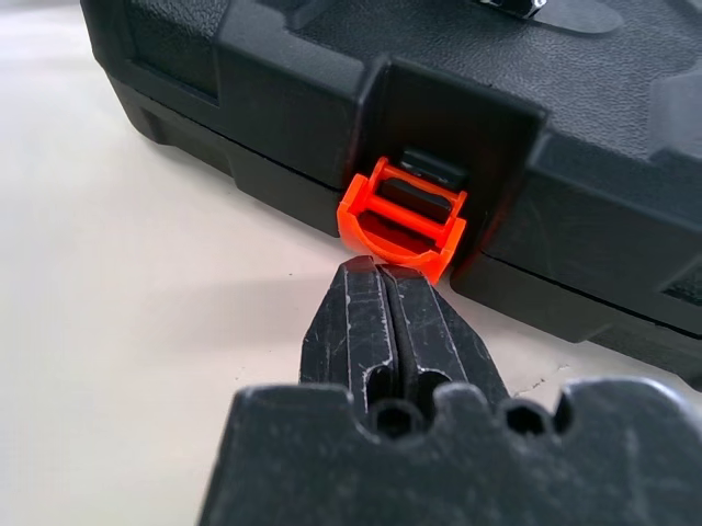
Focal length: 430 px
> How far away does the orange latch at <399, 214> sit from the point where this was shot in centimeters? Roughly is fine. Number only.
10
> I need to know which is nearer the camera, the surface at <595, 342> or the surface at <663, 151>.
surface at <663, 151>
> How much more depth does the surface at <94, 29> have than the surface at <572, 163> in centimeters? Roughly is fine. Number only.
3
